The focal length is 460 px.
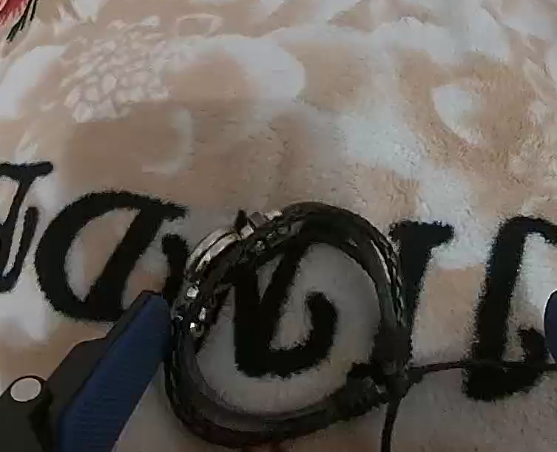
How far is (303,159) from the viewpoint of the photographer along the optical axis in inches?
5.71

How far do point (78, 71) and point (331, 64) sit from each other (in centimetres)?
10.8

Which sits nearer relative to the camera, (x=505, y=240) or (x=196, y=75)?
(x=505, y=240)

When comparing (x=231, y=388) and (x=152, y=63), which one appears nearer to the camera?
(x=231, y=388)

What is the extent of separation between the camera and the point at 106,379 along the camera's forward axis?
8.5 centimetres

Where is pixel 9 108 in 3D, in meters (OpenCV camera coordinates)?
(-0.118, -0.045, 0.169)

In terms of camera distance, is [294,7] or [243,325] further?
[294,7]

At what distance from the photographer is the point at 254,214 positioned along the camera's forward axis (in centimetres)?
13.3

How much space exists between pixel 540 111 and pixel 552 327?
0.09 metres

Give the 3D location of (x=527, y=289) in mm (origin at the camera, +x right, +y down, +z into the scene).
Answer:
(71, 20, 118)

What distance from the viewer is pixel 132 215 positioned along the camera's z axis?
14.0 cm

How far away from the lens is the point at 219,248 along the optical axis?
0.13 m

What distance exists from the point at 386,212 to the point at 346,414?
0.06 metres

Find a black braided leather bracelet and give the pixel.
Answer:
(282, 325)

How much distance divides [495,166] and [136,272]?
0.12 m

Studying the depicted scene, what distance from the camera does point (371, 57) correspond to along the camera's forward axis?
0.17m

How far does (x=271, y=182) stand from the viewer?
0.14m

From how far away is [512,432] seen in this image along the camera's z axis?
0.328 feet
